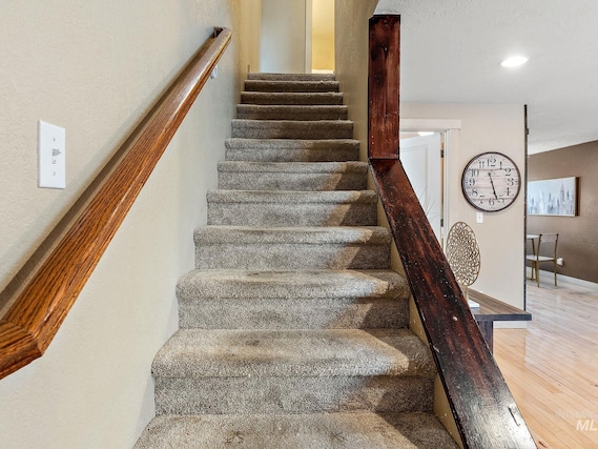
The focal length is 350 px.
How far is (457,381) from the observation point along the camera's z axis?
1.05m

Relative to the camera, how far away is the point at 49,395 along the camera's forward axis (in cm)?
69

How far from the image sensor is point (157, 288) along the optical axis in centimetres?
119

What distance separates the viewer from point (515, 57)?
253 centimetres

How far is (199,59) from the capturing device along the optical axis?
1500 millimetres

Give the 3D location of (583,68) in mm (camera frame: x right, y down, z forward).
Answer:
(2158, -1178, 2707)

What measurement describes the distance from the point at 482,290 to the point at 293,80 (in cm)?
299

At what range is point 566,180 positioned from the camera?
612 centimetres

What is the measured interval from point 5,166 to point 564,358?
381cm

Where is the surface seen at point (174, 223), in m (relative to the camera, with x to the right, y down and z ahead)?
(-0.49, 0.00, 1.39)

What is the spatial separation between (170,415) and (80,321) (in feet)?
1.91

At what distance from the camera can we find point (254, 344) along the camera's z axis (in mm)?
1282

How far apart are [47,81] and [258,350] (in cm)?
97

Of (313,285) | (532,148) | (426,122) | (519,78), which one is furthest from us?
(532,148)

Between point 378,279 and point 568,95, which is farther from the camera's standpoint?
point 568,95

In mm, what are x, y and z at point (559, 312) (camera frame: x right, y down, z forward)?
(3156, 1070, 4322)

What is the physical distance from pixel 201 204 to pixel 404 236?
3.24 ft

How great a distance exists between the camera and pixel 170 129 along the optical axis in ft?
3.41

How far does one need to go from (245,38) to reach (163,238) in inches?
105

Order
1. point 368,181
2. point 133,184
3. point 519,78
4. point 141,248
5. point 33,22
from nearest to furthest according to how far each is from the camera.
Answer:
point 33,22 → point 133,184 → point 141,248 → point 368,181 → point 519,78

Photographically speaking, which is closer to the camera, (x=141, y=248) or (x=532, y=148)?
(x=141, y=248)

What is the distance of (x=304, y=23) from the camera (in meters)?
5.60

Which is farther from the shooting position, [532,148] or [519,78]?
[532,148]
